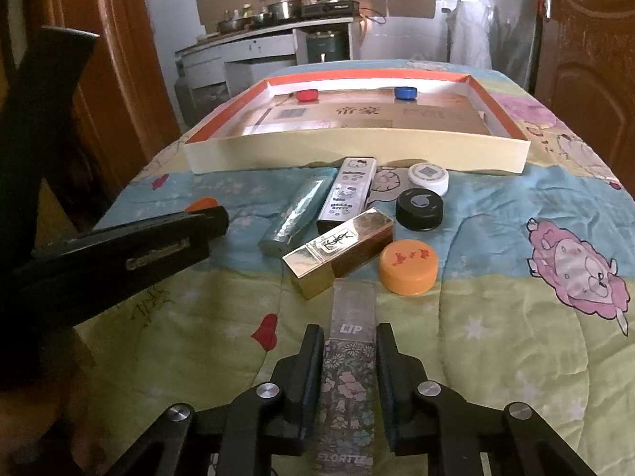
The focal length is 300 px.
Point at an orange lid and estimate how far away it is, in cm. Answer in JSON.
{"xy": [408, 266], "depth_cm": 14.0}
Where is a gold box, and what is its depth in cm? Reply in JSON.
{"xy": [338, 251], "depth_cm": 14.5}
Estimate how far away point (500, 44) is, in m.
1.22
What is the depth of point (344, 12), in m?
1.20
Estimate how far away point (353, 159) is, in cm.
21.8
